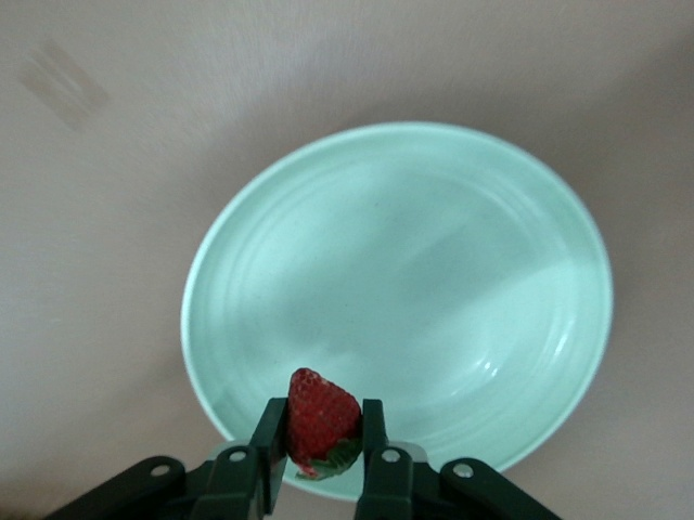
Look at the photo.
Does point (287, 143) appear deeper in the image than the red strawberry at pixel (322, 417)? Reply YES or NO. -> YES
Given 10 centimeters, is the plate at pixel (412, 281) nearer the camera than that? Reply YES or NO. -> NO
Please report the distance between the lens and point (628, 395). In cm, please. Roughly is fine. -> 25 centimeters
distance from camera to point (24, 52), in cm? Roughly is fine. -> 17 centimeters
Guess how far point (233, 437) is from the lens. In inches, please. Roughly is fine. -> 8 inches
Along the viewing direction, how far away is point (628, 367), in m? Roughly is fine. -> 0.24 meters
